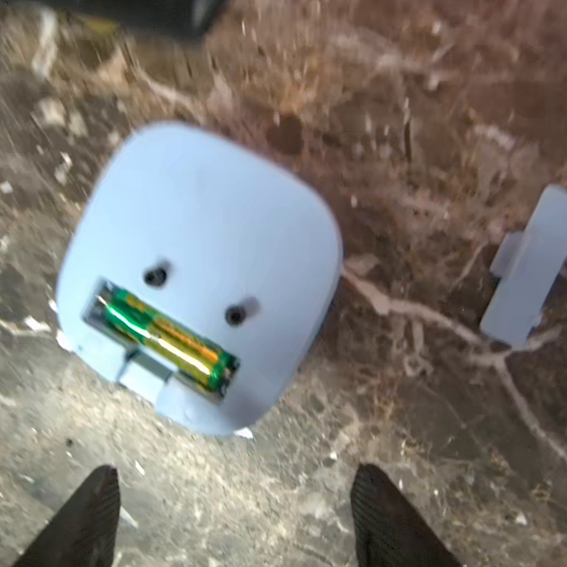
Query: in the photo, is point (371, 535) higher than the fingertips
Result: no
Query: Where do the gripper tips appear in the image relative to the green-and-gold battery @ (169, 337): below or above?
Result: below
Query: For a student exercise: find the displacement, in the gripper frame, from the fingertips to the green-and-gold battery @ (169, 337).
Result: 2 centimetres to the left, 1 centimetre up, 4 centimetres forward
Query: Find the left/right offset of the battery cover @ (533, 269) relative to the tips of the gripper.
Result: 11 centimetres to the right
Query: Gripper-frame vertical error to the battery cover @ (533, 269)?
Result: 2 centimetres up
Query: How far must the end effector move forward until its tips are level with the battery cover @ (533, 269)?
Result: 7 centimetres
